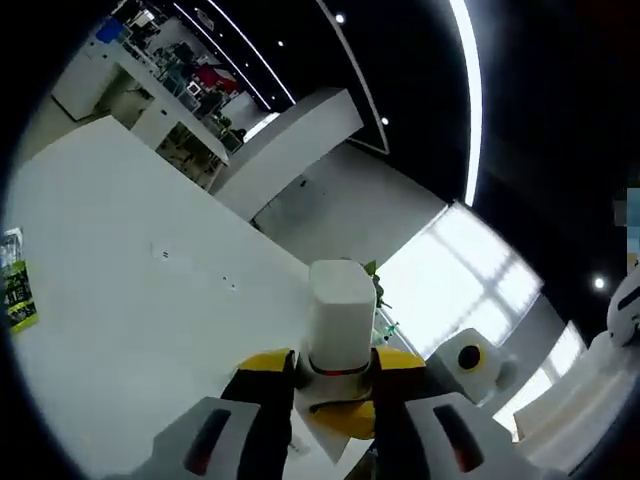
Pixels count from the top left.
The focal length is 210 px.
the spot at pixel (x=237, y=417) further from lens than the spot at pixel (x=226, y=253)
Answer:
No.
how far away is the spot at pixel (x=238, y=177) from the camera in this shot
(in metres) Tell me briefly.
Answer:
Close to 2.38 m.
What's the distance from my viewpoint to the spot at pixel (x=355, y=227), in metres? Tell me briefly.
Answer:
Somewhere near 2.92 m.
Estimate how far from the lens the spot at pixel (x=441, y=267) is. (in metres) Tell me briefly.
Answer:
About 2.29 m from the camera.
Which is at less depth: the spot at pixel (x=235, y=295) or the spot at pixel (x=197, y=105)? Tell me briefly.
Answer:
The spot at pixel (x=235, y=295), it seems.
How far does the spot at pixel (x=441, y=267) sit from the spot at pixel (x=235, y=295), in metres? Tell me briefly.
Answer:
Best guess: 2.38 m.
